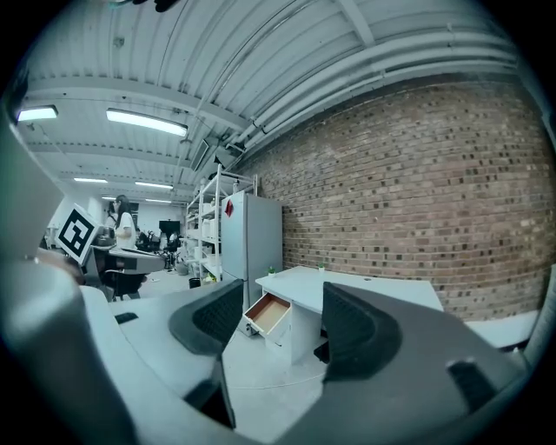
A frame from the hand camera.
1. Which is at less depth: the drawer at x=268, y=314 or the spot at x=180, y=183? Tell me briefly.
The closer one is the drawer at x=268, y=314.
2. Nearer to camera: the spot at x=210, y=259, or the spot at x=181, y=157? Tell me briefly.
Pretty sure it's the spot at x=210, y=259.
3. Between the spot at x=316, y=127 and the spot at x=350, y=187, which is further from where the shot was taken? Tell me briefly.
I'd go with the spot at x=316, y=127.
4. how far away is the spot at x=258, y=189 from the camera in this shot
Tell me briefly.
Roughly 2.05 m from the viewpoint.
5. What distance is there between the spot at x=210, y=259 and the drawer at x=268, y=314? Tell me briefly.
They're about 1.31 m apart.
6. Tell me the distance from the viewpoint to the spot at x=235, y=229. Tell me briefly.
The depth is 1.24 m.
